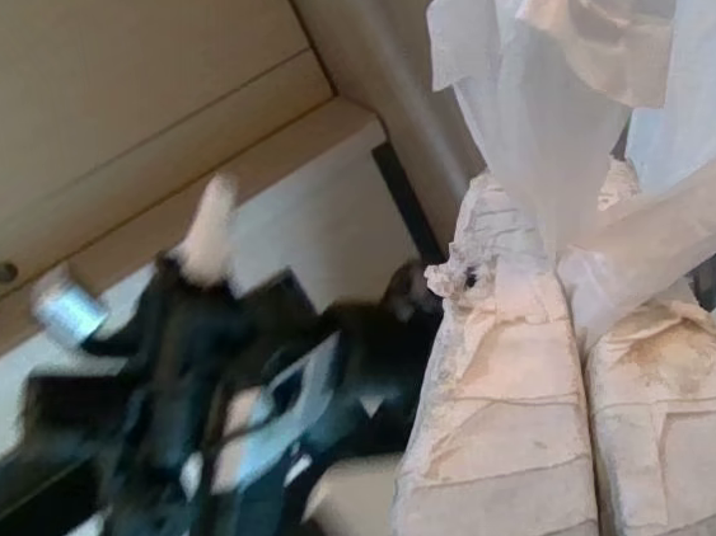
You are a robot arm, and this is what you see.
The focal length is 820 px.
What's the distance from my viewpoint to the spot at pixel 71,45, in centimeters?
210.4cm

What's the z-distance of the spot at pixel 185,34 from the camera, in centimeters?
219.6cm

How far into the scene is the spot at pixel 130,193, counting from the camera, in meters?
2.285m

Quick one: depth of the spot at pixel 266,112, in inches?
92.9in

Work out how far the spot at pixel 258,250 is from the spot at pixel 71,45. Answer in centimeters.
68.0cm

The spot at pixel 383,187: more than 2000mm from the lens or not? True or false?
true

